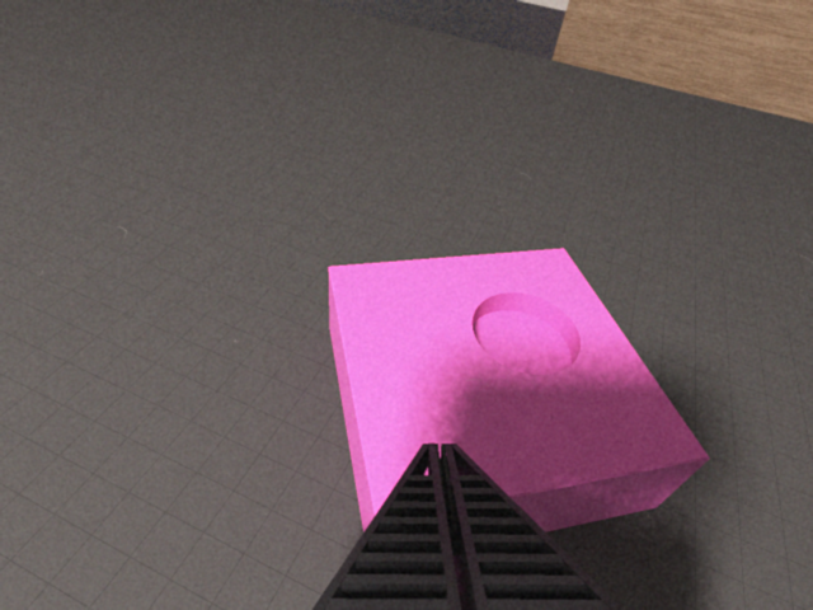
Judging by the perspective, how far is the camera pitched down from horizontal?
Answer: 45°
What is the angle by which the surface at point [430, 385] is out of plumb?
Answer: 90°
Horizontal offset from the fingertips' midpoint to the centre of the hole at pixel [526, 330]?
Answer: 7 cm
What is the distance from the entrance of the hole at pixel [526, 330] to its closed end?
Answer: 1 cm
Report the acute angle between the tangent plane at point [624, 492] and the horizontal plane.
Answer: 90°
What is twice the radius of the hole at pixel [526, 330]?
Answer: 4 cm
